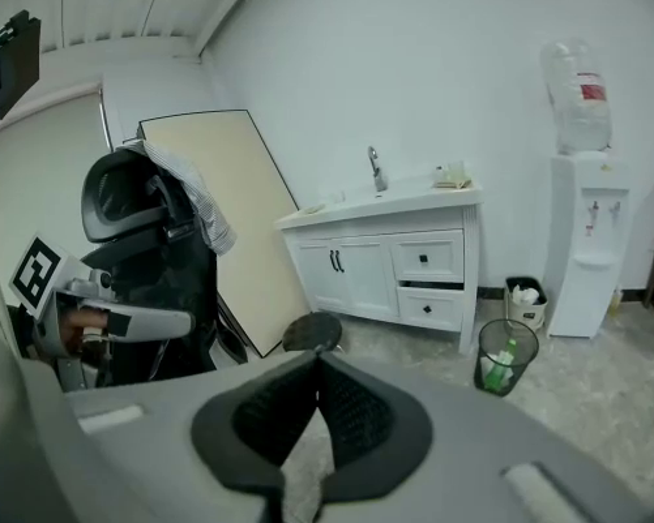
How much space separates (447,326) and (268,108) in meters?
1.880

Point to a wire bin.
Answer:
(501, 356)

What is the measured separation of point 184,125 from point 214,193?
0.591 meters

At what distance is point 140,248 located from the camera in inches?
11.80

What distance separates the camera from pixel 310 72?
98.5 cm

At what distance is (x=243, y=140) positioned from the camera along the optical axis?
4.421ft

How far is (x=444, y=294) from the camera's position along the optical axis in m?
0.750

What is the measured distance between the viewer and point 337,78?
0.933m

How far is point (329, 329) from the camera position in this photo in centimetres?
103.5

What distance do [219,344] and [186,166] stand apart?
537 millimetres

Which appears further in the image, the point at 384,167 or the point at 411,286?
the point at 384,167

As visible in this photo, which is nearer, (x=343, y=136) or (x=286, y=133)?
(x=343, y=136)

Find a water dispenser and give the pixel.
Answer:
(585,235)

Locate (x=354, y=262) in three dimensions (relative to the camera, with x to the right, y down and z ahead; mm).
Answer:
(134, 7, 956)

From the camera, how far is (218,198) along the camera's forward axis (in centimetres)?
117.4

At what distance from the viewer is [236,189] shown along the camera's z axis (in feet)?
4.166

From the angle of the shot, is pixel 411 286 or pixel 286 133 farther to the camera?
pixel 286 133

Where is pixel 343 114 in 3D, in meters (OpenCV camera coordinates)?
(0.111, -0.905, 1.036)

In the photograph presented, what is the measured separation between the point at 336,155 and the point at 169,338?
4.370ft
